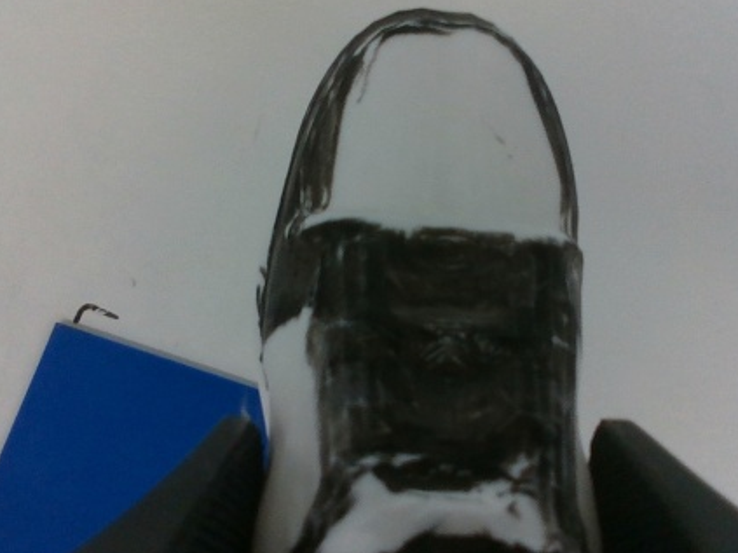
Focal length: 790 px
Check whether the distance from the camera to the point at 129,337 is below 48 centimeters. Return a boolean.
true

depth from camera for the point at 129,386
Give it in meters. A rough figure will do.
0.25 meters

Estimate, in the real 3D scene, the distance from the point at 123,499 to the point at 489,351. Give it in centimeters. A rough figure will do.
19 centimeters

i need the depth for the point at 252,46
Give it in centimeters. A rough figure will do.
28 centimeters

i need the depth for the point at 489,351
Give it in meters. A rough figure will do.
0.09 meters

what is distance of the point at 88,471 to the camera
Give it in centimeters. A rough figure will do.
25 centimeters

